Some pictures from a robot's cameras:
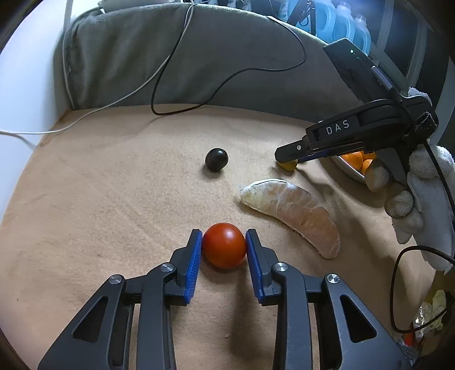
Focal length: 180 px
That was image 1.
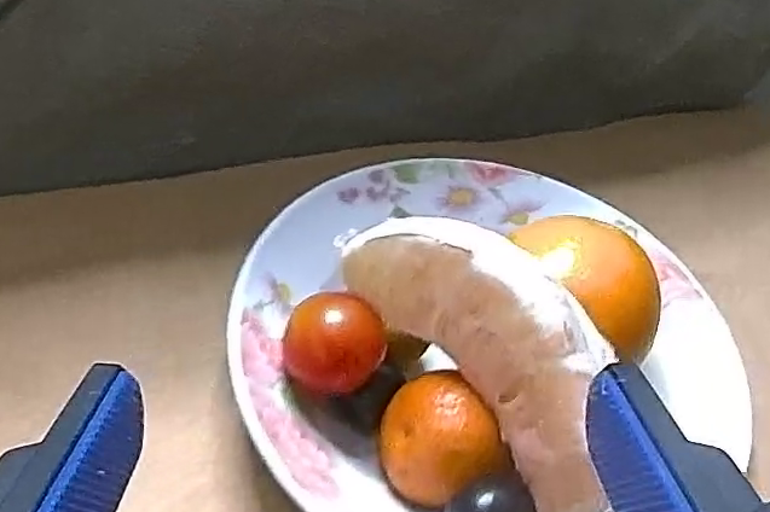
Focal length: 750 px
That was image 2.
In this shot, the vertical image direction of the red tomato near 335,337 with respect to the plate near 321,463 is up.
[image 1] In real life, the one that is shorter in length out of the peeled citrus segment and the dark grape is the dark grape.
